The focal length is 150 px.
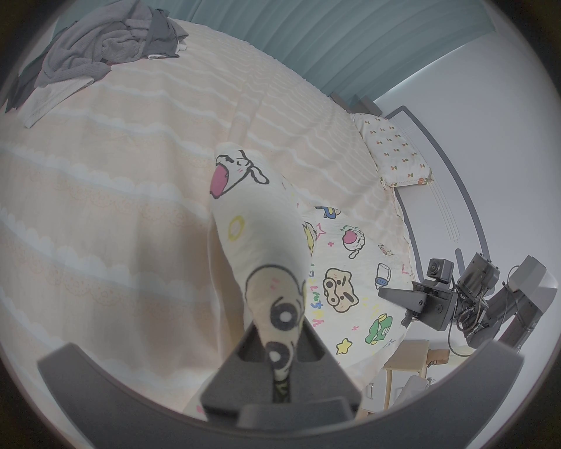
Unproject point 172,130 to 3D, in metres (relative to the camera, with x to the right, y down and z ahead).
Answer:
(-0.131, -0.114, 0.141)

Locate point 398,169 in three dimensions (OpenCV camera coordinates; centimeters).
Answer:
(68.6, -32.0, 70.5)

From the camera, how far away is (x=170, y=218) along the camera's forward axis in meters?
0.115

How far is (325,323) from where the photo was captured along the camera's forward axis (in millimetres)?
133

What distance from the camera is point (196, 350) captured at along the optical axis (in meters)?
0.090

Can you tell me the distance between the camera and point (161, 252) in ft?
0.338

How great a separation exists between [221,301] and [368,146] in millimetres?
1073

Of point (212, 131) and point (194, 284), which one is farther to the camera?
point (212, 131)

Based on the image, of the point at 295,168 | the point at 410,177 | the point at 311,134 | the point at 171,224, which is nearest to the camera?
the point at 171,224

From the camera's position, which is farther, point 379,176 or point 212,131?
point 379,176

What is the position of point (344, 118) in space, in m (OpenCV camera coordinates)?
(0.403, -0.662, 0.779)

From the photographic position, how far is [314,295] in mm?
143

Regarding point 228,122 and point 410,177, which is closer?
point 228,122

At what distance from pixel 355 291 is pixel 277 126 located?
311 millimetres

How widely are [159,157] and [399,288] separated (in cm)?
32.0

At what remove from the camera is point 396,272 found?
0.166m

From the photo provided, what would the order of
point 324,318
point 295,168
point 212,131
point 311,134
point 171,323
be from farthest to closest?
point 311,134 → point 295,168 → point 212,131 → point 324,318 → point 171,323

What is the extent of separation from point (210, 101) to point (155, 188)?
187 millimetres

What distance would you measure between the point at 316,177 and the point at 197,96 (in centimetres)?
25.8

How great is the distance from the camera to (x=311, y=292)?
0.144 metres

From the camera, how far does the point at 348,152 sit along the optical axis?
0.499 metres

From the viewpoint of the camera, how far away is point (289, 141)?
274 millimetres

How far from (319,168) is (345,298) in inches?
9.87
